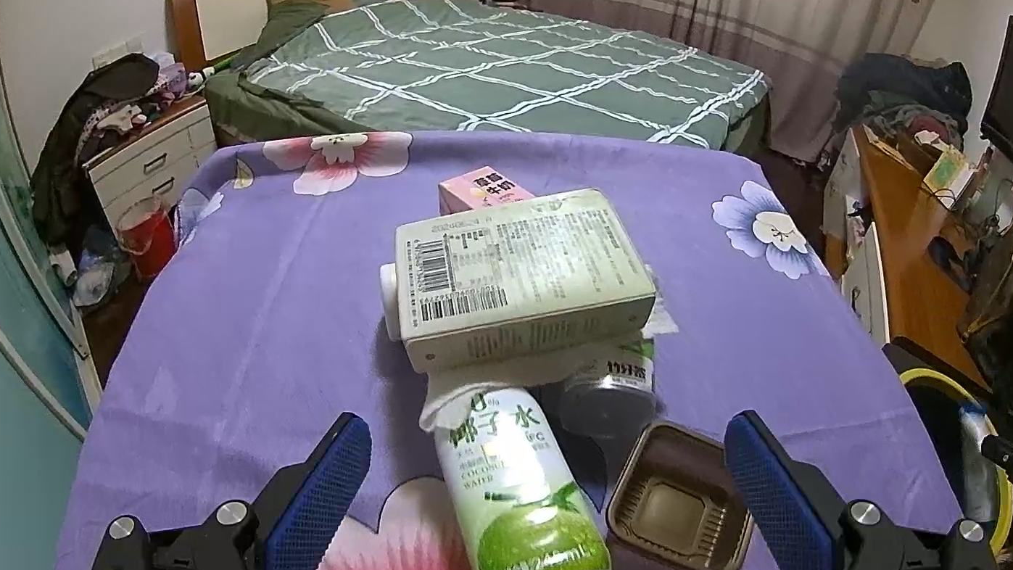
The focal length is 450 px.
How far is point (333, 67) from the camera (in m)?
1.234
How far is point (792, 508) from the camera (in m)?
0.072
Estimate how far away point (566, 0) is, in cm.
271.6
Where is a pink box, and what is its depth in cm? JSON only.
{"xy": [479, 188], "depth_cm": 33.3}
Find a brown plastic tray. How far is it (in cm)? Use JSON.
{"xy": [676, 505], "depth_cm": 20.6}
